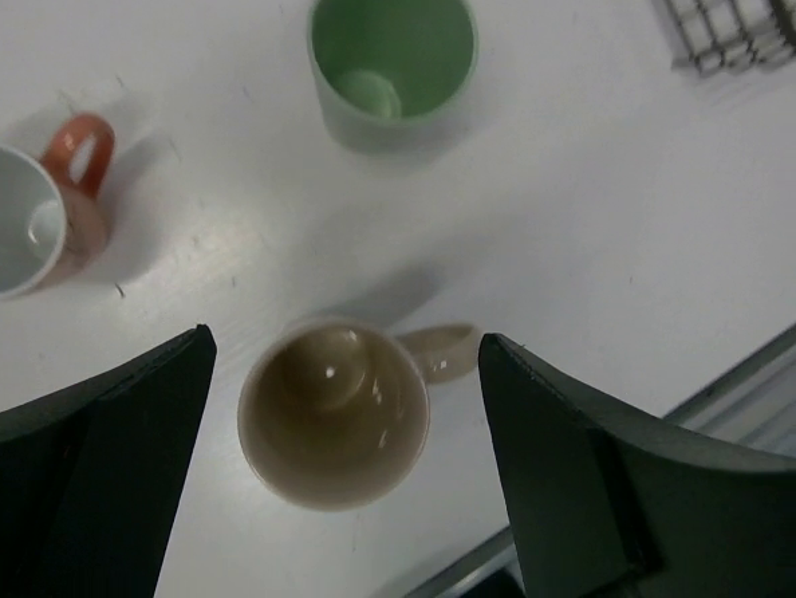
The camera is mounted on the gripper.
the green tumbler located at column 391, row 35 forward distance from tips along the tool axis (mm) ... 247
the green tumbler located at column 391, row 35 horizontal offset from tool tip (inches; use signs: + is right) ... +0.8
